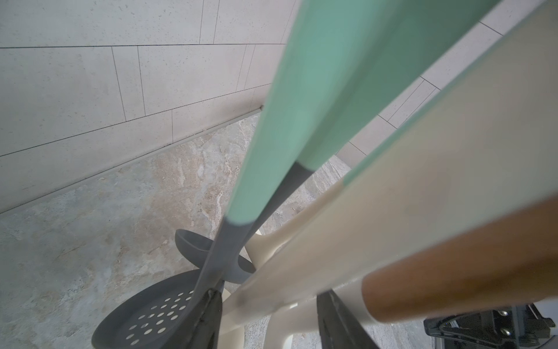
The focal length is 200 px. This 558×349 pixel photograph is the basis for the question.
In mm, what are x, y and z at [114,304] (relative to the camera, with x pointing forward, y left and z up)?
(263, 212, -153)

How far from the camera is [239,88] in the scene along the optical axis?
1.836ft

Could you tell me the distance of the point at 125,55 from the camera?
297 mm

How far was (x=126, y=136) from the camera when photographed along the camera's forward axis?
379mm

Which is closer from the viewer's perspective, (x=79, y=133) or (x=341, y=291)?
(x=341, y=291)

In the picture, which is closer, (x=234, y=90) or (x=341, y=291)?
(x=341, y=291)

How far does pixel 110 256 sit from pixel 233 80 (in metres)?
0.446

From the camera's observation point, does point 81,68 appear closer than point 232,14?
Yes

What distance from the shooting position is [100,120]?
32.7 cm

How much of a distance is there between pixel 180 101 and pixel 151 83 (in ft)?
0.248

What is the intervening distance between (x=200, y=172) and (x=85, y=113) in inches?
7.98

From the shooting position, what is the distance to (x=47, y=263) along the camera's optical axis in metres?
0.261

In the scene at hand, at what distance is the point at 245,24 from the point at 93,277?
0.520m

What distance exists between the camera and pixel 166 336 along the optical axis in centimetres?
15.2

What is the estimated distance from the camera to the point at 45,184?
0.310m

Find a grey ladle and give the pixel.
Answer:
[193,245]

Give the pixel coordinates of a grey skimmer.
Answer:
[151, 317]

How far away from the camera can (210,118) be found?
0.544 meters

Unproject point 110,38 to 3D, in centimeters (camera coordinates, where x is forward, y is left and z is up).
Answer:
(27.1, 22.3, 18.8)
